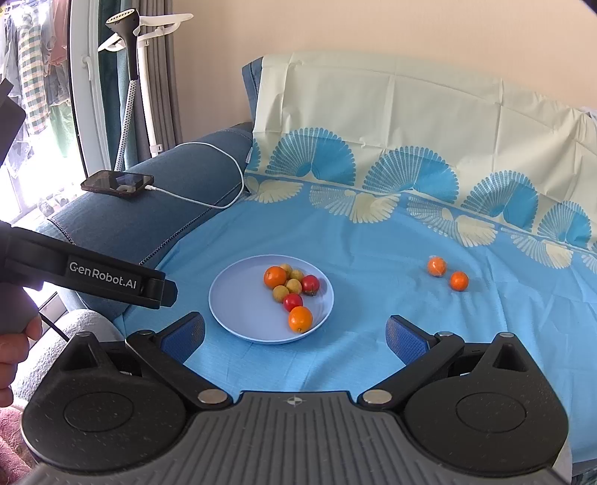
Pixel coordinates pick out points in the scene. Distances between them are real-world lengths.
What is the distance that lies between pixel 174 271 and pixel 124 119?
61.9 centimetres

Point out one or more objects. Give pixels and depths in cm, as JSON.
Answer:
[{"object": "blue cloth", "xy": [373, 335], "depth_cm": 38.2}, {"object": "phone", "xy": [117, 182], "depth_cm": 44.1}, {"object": "plate", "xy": [231, 310], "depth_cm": 41.9}]

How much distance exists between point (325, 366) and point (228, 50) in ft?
3.47

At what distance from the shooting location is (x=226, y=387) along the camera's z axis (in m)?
0.32

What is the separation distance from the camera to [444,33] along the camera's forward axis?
0.54 metres

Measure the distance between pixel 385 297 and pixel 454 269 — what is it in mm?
183

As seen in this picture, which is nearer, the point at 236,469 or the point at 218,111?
the point at 236,469

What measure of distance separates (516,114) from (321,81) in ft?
1.87

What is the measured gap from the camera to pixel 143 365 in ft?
0.23

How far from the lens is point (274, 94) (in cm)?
71.2

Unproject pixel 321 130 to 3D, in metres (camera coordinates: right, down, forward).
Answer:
(0.071, -0.334, 0.726)

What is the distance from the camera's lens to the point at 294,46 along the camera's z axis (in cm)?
74.7

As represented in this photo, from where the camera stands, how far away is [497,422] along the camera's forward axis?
0.130 ft

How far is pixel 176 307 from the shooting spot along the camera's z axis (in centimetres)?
42.2

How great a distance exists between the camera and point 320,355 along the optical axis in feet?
1.17

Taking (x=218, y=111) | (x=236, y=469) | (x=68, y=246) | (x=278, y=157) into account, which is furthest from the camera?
(x=218, y=111)

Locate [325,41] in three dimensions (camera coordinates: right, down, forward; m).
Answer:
(0.093, -0.658, 0.701)

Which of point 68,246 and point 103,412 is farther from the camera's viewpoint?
point 68,246
